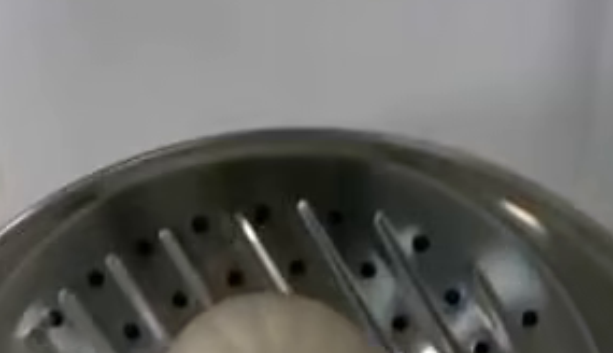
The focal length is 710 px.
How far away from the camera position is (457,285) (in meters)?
0.281

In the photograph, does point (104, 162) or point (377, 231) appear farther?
point (104, 162)

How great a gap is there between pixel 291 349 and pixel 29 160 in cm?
24.3

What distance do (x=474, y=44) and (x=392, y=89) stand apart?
0.054 meters

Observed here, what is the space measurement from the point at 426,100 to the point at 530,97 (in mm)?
62

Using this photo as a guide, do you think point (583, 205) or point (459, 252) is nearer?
point (459, 252)

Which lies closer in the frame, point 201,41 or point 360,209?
point 360,209

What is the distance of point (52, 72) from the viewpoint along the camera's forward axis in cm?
40.1

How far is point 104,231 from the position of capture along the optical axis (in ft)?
0.853

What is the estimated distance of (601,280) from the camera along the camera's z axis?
0.230 metres

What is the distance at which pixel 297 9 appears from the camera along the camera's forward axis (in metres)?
0.418

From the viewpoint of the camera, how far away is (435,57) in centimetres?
42.8

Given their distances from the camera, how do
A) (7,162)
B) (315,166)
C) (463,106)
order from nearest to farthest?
(315,166) < (7,162) < (463,106)

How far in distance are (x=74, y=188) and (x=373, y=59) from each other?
0.263m

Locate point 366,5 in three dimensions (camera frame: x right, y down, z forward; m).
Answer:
(0.033, -0.096, 0.423)

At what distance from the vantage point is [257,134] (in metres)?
0.206

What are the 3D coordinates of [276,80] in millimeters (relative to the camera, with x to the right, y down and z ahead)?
(-19, -54, 417)

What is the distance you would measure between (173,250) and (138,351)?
0.043 metres

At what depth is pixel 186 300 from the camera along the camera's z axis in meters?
0.271

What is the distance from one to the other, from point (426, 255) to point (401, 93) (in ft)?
0.543

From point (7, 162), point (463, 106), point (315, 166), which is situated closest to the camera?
point (315, 166)

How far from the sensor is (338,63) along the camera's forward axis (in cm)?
42.1

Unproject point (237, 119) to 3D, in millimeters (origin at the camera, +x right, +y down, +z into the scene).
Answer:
(-41, -32, 415)
